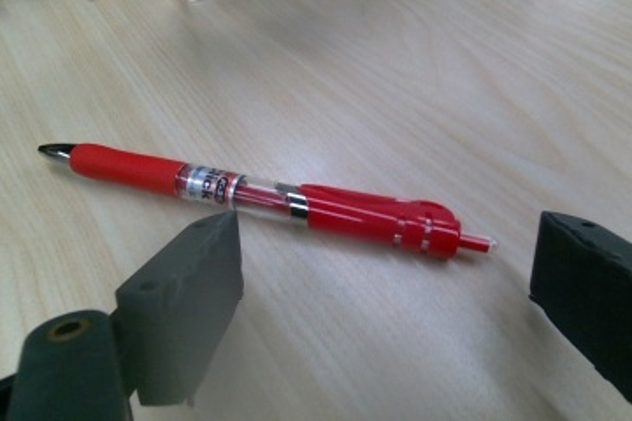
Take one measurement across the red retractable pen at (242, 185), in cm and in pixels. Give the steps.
Actual size ≈ 14.0 cm
Edge pixels: (62, 143), (492, 244)
Size in the image = √((492 - 62)² + (244 - 143)²) = 442 px
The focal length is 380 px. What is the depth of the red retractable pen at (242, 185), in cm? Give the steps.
Distance = focal length × actual size / size in the image = 380 × 14.0 / 442 = 12.0 cm
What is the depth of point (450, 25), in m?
0.166
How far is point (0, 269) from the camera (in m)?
0.113
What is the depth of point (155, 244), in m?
0.116
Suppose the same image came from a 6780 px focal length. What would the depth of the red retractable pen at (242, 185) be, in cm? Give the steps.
Distance = focal length × actual size / size in the image = 6780 × 14.0 / 442 = 214.8 cm
